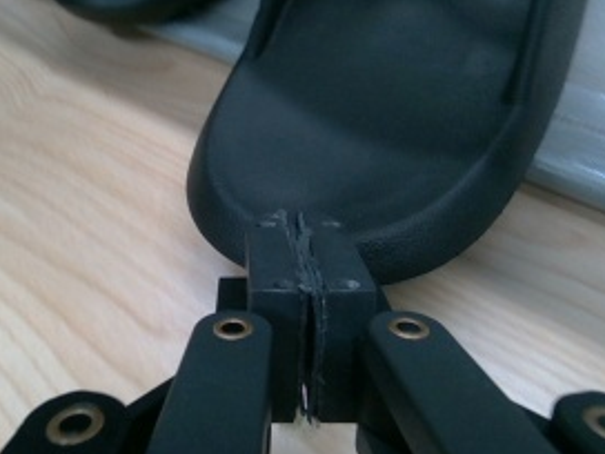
How far away does pixel x=90, y=38 sit from the point where this was shot in cm?
around 24.0 centimetres
How much distance separates the camera from pixel x=290, y=225 in cm?
around 9.5 centimetres
From the camera's viewpoint, is pixel x=296, y=159 closer in than pixel x=87, y=201? Reply YES or NO.
YES
So how far away from us is pixel x=510, y=185 in this picture in cm?
around 11.4 centimetres
